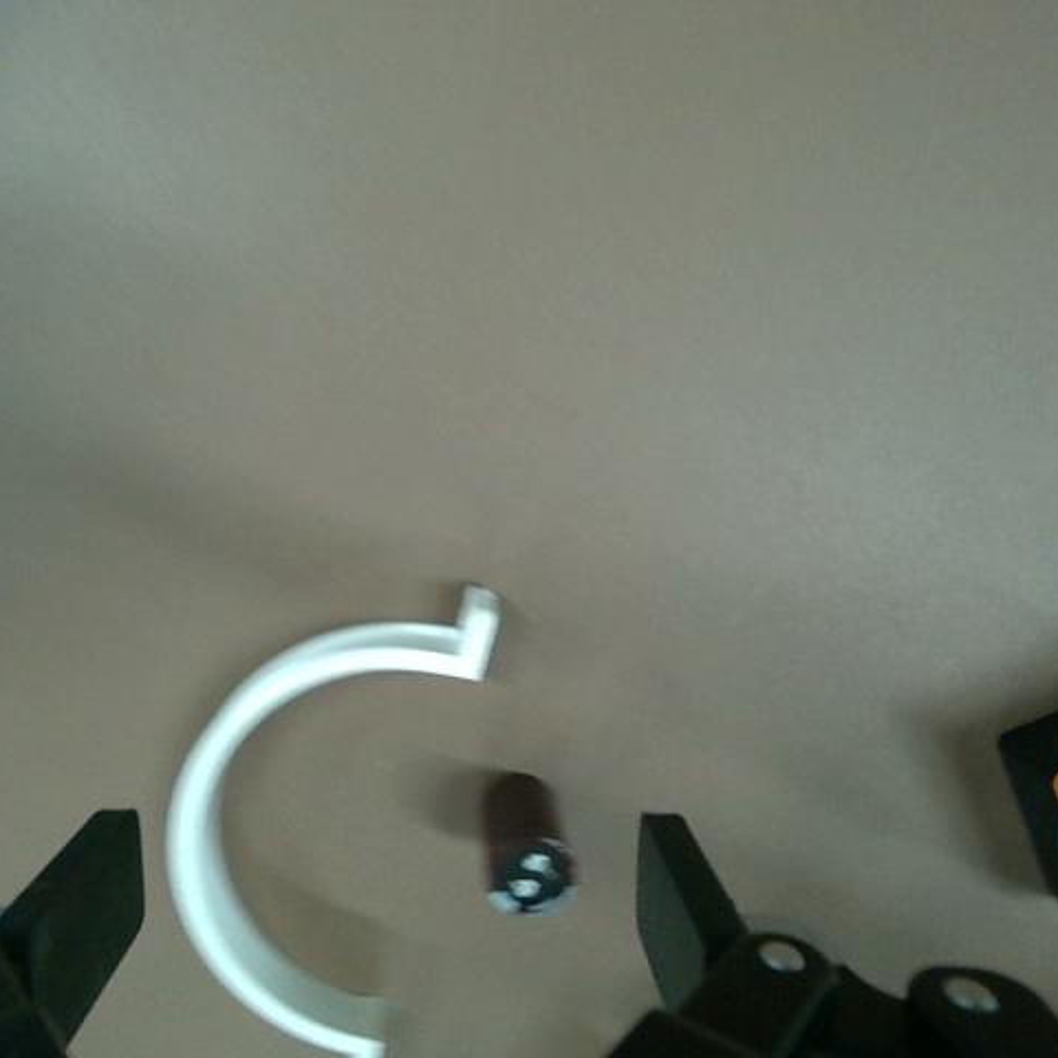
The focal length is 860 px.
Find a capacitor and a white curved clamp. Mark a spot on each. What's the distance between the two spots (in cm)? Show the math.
Capacitor: pixel (527, 854), depth ≈ 27.0 cm
White curved clamp: pixel (300, 1003), depth ≈ 31.9 cm
Difference in the image plane ≈ 11.0 cm
Depth difference = 31.9 - 27.0 = 4.9 cm
Total distance = √(difference in the image plane² + depth difference²) = √(11.0² + 4.9²) = 12.0 cm
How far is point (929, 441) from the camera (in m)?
0.292
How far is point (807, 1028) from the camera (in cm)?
9.3
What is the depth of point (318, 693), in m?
0.310
